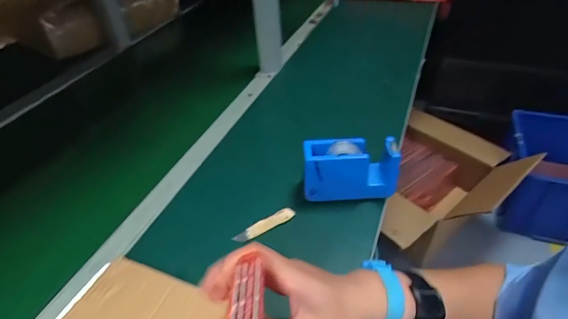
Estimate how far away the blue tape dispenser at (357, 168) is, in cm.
52.5
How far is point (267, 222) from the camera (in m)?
0.503
